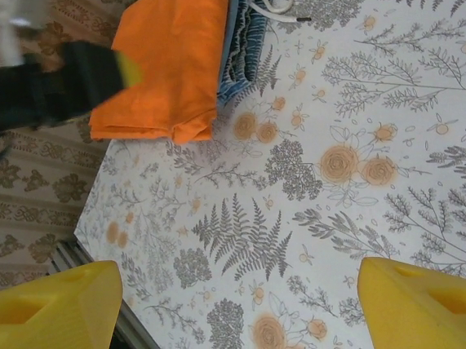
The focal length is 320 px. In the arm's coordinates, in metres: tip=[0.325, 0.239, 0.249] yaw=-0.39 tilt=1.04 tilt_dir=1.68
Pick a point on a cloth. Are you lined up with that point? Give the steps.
Cloth: at (170, 31)
Where the gripper would land if lowered vertically: (420, 284)
Offset right in the image ≈ -0.230 m
Offset up in the image ≈ 0.349 m
Image right, in the arm's axes = (cos(yaw), sin(yaw)) = (cos(-0.39), sin(-0.39)) = (0.925, -0.380)
Image up, in the arm's axes = (-sin(yaw), cos(yaw)) = (0.380, 0.925)
Move = offset right × image right + offset up × image up = -0.230 × (0.925, -0.380) + 0.349 × (0.380, 0.925) = (-0.080, 0.410) m
New position = tip + move = (0.325, 0.239) + (-0.080, 0.410) = (0.245, 0.649) m
Length of the move = √((-0.080)² + 0.410²) = 0.418 m
Lined up (within 0.02 m)? 0.418 ≥ 0.02, so no
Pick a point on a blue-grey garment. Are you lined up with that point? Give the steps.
Blue-grey garment: at (246, 32)
Where the gripper would land if lowered vertically: (420, 284)
Offset right in the image ≈ -0.143 m
Offset up in the image ≈ 0.343 m
Image right, in the arm's axes = (cos(yaw), sin(yaw)) = (cos(-0.39), sin(-0.39)) = (0.925, -0.380)
Image up, in the arm's axes = (-sin(yaw), cos(yaw)) = (0.380, 0.925)
Move = offset right × image right + offset up × image up = -0.143 × (0.925, -0.380) + 0.343 × (0.380, 0.925) = (-0.002, 0.372) m
New position = tip + move = (0.325, 0.239) + (-0.002, 0.372) = (0.323, 0.611) m
Length of the move = √((-0.002)² + 0.372²) = 0.372 m
Lined up (within 0.02 m)? 0.372 ≥ 0.02, so no
